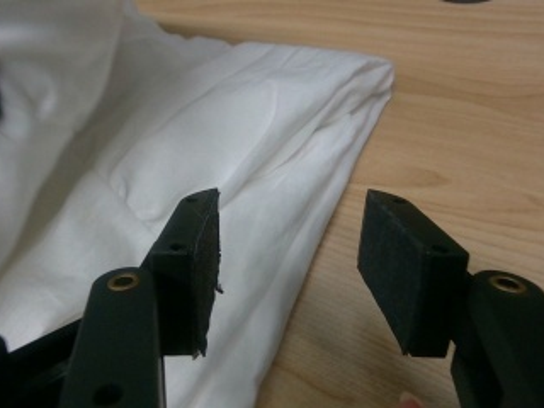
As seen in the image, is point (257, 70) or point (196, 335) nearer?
point (196, 335)

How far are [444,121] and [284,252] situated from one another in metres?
0.101

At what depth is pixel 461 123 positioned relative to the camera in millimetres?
174

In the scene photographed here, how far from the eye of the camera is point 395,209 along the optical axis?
0.088 m

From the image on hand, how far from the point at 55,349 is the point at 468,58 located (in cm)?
22.2

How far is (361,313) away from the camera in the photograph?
12.9cm

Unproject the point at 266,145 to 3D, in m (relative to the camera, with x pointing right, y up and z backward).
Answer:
(-0.003, 0.027, -0.173)

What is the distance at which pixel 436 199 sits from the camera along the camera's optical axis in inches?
5.97

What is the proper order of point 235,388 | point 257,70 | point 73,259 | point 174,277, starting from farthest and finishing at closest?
point 257,70
point 73,259
point 235,388
point 174,277

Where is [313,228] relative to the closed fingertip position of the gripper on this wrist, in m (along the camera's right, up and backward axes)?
(0.013, -0.003, -0.035)

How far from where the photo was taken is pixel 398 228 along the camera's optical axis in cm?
8.2

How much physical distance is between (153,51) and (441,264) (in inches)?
9.00

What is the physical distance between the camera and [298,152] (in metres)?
0.170

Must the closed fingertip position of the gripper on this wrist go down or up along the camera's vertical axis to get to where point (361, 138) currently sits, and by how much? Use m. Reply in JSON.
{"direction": "up", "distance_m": 0.037}

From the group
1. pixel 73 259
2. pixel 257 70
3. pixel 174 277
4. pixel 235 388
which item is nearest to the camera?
pixel 174 277

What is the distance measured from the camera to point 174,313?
0.073 metres

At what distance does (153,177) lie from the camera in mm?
176

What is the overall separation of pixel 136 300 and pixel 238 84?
6.59 inches

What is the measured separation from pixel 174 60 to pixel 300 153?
0.123 metres

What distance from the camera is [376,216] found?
93 mm

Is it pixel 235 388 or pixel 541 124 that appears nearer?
pixel 235 388

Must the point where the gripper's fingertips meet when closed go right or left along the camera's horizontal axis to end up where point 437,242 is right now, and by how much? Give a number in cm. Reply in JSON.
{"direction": "right", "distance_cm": 3.0}

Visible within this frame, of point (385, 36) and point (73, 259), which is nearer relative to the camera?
point (73, 259)

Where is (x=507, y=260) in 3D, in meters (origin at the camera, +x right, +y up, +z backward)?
(0.082, -0.020, -0.132)

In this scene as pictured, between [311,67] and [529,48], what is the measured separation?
0.112 m

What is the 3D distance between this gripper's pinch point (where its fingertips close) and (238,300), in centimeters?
3.7

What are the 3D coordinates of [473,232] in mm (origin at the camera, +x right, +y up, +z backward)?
(74, -10, -140)
